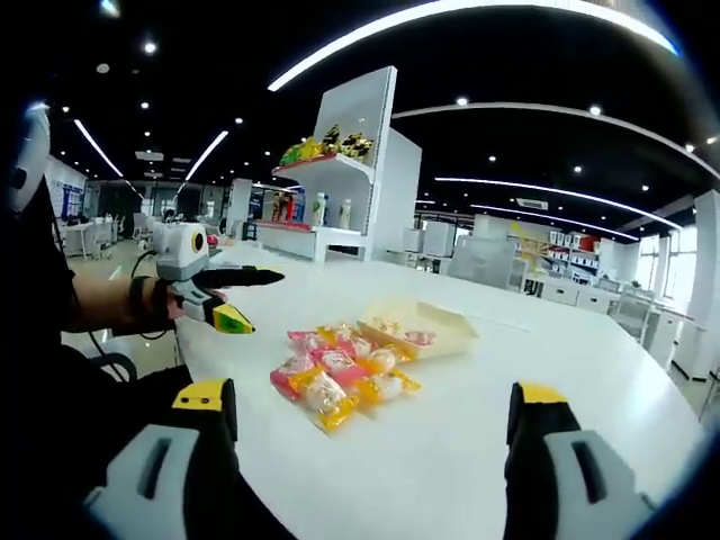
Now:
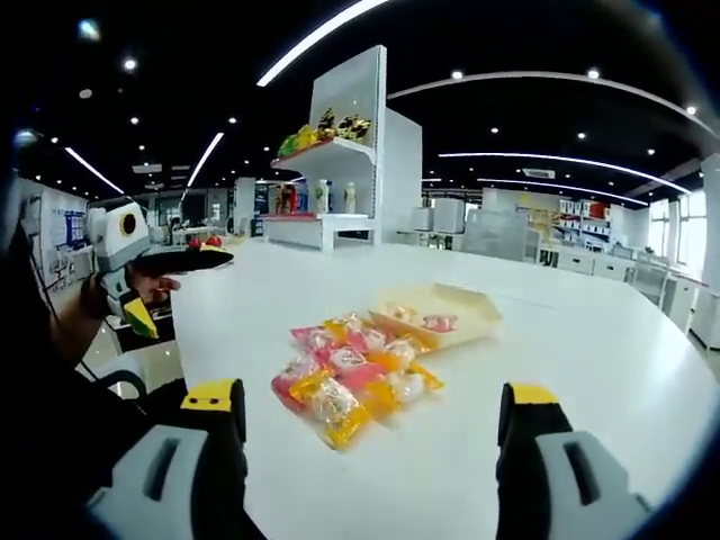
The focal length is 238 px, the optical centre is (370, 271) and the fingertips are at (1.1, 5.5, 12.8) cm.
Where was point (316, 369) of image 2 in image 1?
[311, 366]
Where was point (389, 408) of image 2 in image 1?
[372, 403]
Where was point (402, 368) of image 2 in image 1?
[384, 372]
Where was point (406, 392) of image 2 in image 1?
[387, 390]
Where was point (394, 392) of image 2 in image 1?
[377, 389]
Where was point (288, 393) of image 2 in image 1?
[286, 383]
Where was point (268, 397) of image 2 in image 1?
[267, 386]
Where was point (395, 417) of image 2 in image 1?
[377, 411]
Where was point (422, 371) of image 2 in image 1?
[401, 375]
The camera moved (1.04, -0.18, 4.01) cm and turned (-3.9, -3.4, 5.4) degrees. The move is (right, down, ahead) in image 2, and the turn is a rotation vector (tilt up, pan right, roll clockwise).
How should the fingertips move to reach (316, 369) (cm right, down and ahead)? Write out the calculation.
In image 1: (311, 366)
Lens distortion: small
Corrected for the turn = (311, 366) rotated by (3.9, 3.4, -5.4) degrees = (335, 351)
Disparity in x = 335 - 316 = 19 px
Pixels from centre = 335 - 370 = -35 px
Depth = (focal length * move right - pixels from centre * move ahead) / disparity = (238 * 1.04 - (-35) * 4.01) / 19 = (247.52 - (-140.35)) / 19 = 387.87 / 19 = 20.4 cm
Right of the camera: about -5.0 cm
Down from the camera: about 9.1 cm
Offset = (right, down, depth) - fingertips = (-5.0, 9.1, 20.4) - (1.1, 5.5, 12.8) = (-6.1, 3.6, 7.6) cm
Is that point where the fingertips would close? no
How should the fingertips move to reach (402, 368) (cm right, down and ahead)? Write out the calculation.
In image 1: (384, 372)
Lens distortion: small
Corrected for the turn = (384, 372) rotated by (3.9, 3.4, -5.4) degrees = (406, 352)
Disparity in y = 352 - 368 = -16 px
Pixels from centre = 352 - 271 = 81 px
Depth = (focal length * move down - pixels from centre * move ahead) / disparity = (238 * (-0.18) - 81 * 4.01) / (-16) = (-42.84 - 324.81) / (-16) = -367.65 / (-16) = 23.0 cm
Right of the camera: about 3.3 cm
Down from the camera: about 10.0 cm
Offset = (right, down, depth) - fingertips = (3.3, 10.0, 23.0) - (1.1, 5.5, 12.8) = (2.2, 4.5, 10.2) cm
Is that point where the fingertips would close? no
